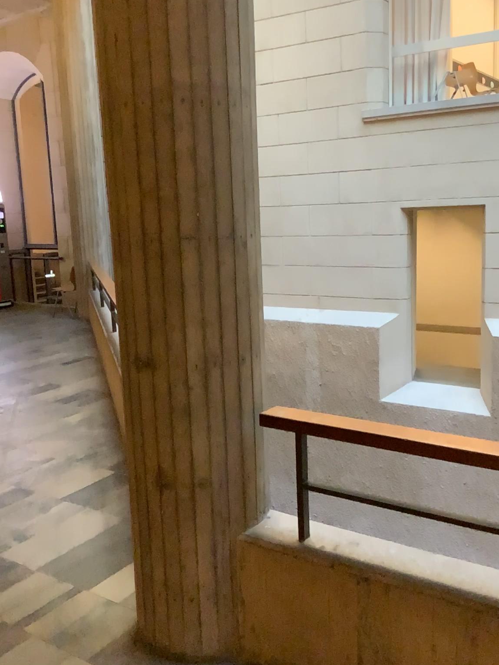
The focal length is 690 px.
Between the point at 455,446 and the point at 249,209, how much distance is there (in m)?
1.03

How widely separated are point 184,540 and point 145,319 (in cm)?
80

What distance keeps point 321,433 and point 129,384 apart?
26.6 inches

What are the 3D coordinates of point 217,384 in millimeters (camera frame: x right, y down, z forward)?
(-110, 179, 2380)

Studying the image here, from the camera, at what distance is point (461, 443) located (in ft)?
7.01

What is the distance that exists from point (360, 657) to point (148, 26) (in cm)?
213

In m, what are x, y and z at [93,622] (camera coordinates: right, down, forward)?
(-0.62, 1.15, 2.77)

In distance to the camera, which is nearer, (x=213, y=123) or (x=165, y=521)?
(x=213, y=123)

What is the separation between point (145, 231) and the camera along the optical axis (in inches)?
89.3

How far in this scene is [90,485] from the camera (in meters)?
4.10

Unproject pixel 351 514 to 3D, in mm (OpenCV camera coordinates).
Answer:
(360, 648, 2486)

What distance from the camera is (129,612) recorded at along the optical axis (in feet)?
9.29

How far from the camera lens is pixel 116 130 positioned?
228 centimetres

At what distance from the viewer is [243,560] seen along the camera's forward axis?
2.51m

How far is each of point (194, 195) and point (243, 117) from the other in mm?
349

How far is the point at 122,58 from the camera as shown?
2.21 meters

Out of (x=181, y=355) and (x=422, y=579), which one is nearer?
(x=422, y=579)

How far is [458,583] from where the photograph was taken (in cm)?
210

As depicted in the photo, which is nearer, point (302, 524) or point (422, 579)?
point (422, 579)

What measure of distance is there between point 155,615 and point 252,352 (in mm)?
1054

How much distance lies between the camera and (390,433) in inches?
86.6
